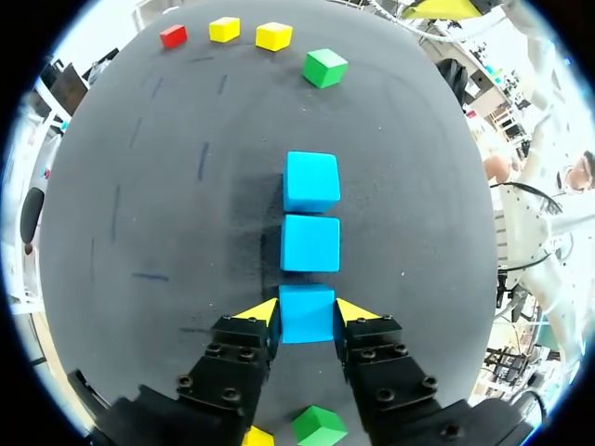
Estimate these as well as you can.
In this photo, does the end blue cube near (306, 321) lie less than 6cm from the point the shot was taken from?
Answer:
No
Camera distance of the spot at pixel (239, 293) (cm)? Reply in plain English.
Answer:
From the viewpoint of this photo, the spot at pixel (239, 293) is 12cm away.
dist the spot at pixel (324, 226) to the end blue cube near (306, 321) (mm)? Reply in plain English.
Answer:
The distance from the spot at pixel (324, 226) to the end blue cube near (306, 321) is 54mm.
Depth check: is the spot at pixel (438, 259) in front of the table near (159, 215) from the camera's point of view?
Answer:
No
